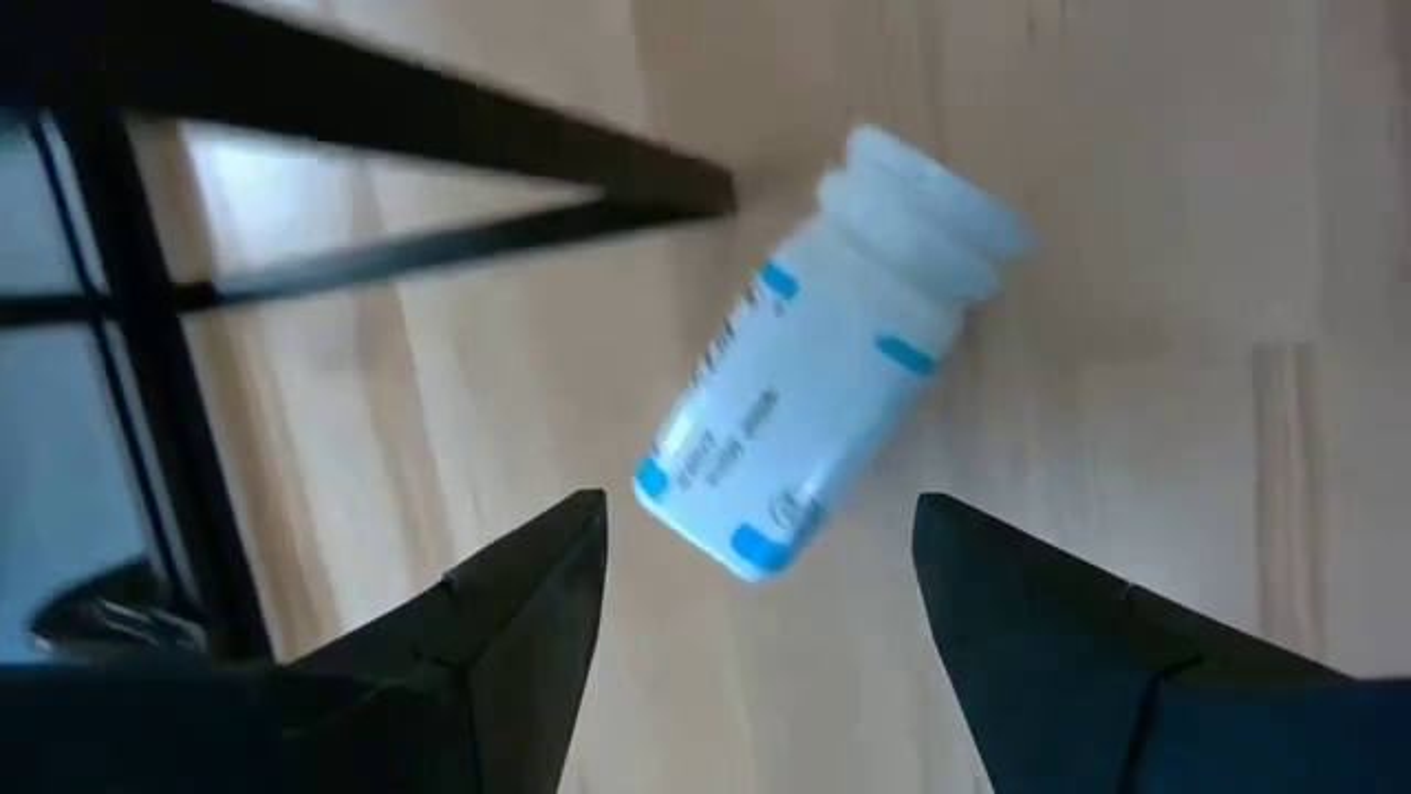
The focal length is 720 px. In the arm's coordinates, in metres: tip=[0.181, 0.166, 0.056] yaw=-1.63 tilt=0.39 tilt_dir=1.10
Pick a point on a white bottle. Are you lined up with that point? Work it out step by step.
White bottle: at (830, 345)
Where the gripper would land: (808, 486)
Gap right in the image ~ 0.002 m
Gap up in the image ~ 0.026 m
Image right, in the arm's axes = (cos(yaw), sin(yaw)) = (cos(-1.63), sin(-1.63)) = (-0.059, -0.998)
Image up, in the arm's axes = (-sin(yaw), cos(yaw)) = (0.998, -0.059)
Move = gap right * image right + gap up * image up = 0.002 * (-0.059, -0.998) + 0.026 * (0.998, -0.059) = (0.026, -0.004) m
New position = tip + move = (0.181, 0.166) + (0.026, -0.004) = (0.207, 0.162) m
Length of the move = sqrt(0.026**2 + (-0.004)**2) = 0.026 m
Lined up (within 0.02 m)? 0.026 >= 0.02, so no
